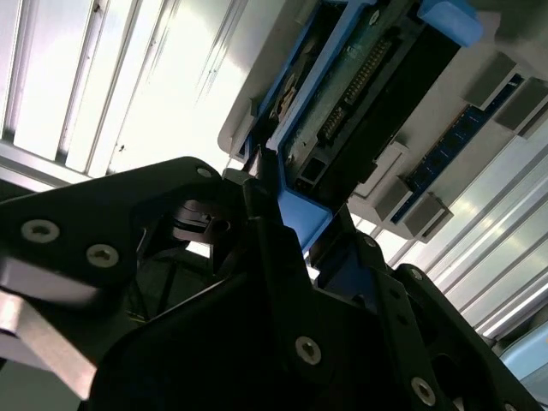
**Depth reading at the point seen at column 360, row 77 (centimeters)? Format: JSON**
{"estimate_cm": 10.5}

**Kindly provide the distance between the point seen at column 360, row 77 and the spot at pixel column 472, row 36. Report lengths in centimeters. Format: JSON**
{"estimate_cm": 3.1}

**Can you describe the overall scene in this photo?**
A black mechanical gripper fills the lower part of the view and reaches toward a blue-framed part with a green circuit board. Next to it is a pale grey fixture with a blue strip between raised blocks. Behind them is a shiny, silvery surface with long parallel grooves.

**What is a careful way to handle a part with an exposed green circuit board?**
Hold it by its edges or frame and avoid touching the exposed contacts.

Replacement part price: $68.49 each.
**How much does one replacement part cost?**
One replacement part costs $68.49.

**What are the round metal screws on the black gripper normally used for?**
Fastening parts together

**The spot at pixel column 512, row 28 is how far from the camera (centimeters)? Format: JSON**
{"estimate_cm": 11.1}

